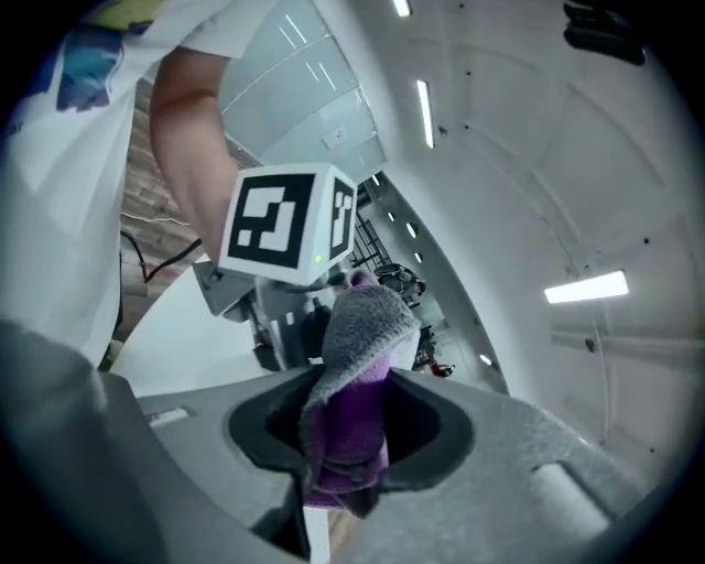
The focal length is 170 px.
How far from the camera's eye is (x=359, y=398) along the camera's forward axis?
0.087 metres

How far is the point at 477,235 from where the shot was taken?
108.68 inches

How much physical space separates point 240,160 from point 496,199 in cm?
459.0

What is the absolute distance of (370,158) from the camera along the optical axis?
3489 mm

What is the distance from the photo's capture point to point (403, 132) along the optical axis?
9.790ft

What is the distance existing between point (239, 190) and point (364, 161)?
4522mm

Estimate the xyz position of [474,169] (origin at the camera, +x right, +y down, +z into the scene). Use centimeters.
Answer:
(239.7, -231.0, 252.4)

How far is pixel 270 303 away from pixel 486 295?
11.817ft

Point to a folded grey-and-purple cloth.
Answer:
(358, 332)

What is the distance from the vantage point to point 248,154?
2.324m

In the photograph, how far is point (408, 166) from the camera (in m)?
3.540

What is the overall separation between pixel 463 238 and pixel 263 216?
3674 millimetres

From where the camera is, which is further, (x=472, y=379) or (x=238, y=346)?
(x=472, y=379)

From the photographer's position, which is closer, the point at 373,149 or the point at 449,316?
the point at 373,149

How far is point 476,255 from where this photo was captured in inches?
109.31

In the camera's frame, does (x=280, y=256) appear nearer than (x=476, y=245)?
Yes

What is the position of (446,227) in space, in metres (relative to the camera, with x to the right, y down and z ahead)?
(1.871, -1.153, 3.050)

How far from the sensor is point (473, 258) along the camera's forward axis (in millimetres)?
2803
